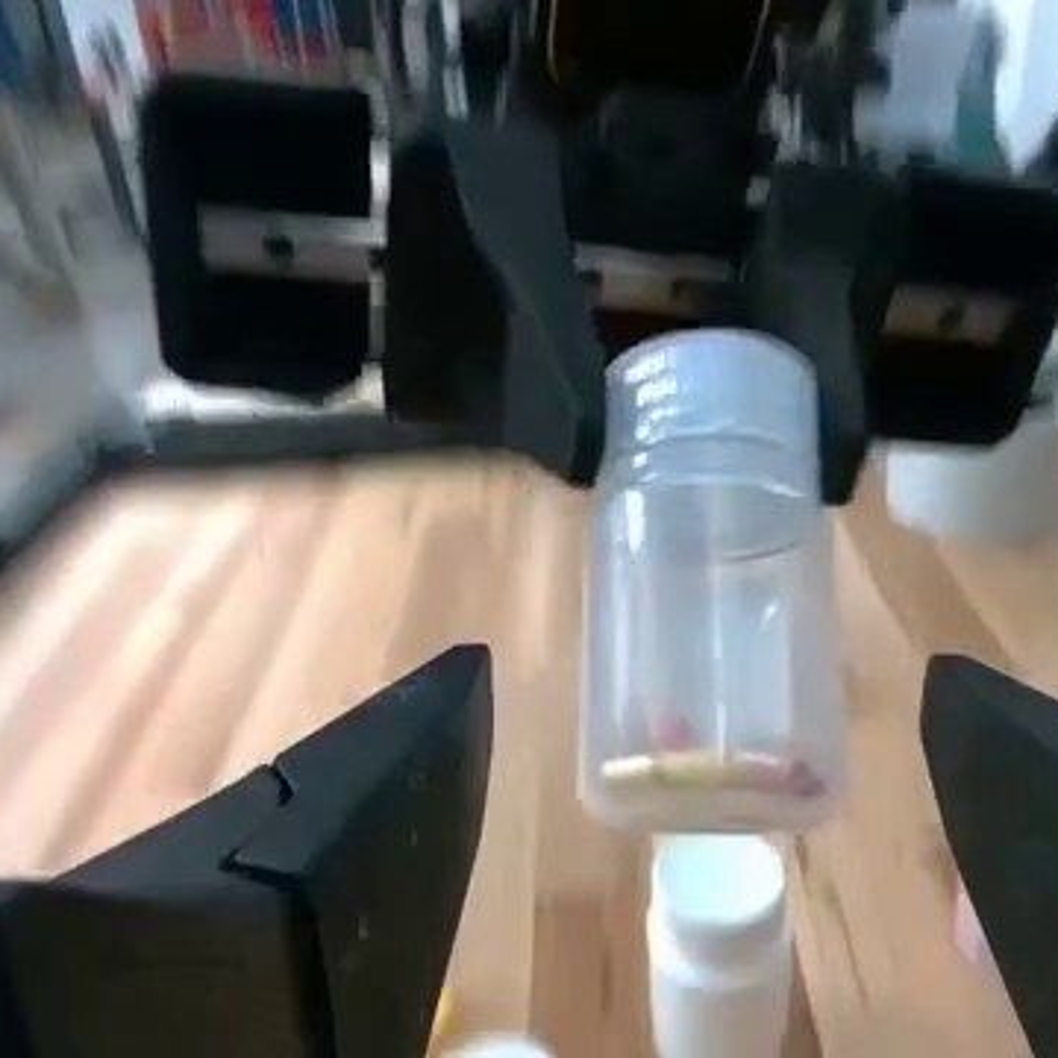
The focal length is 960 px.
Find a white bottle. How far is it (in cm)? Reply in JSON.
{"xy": [718, 880], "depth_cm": 25.5}
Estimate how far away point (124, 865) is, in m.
0.062
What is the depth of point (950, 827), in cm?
10.0
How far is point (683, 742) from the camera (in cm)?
11.3
